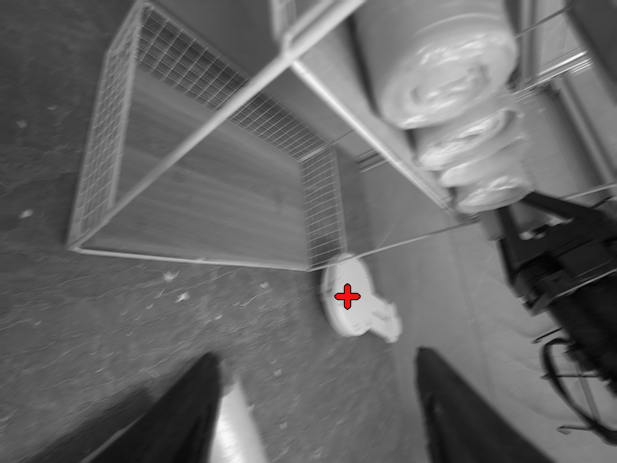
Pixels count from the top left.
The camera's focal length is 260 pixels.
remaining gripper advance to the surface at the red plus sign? About 261 millimetres
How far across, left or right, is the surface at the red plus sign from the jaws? Right 46 millimetres
